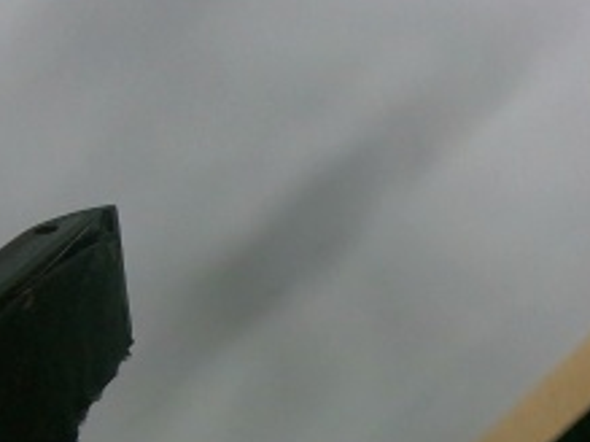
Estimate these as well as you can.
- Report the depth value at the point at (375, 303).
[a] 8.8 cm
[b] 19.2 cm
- b
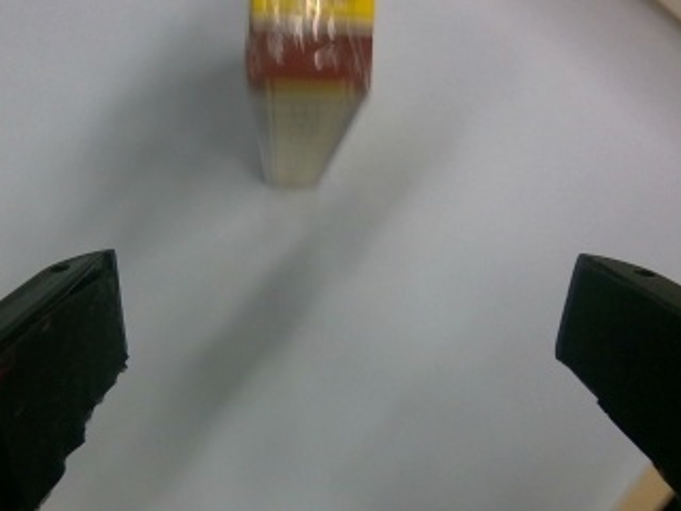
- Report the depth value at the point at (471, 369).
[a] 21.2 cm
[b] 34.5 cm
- a
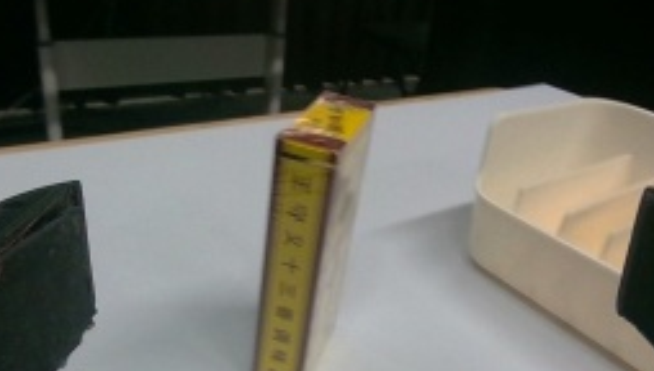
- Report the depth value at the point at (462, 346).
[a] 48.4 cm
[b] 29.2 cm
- b
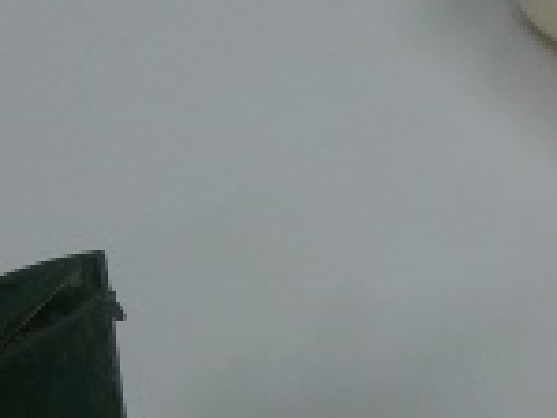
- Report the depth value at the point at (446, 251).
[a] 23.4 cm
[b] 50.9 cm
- a
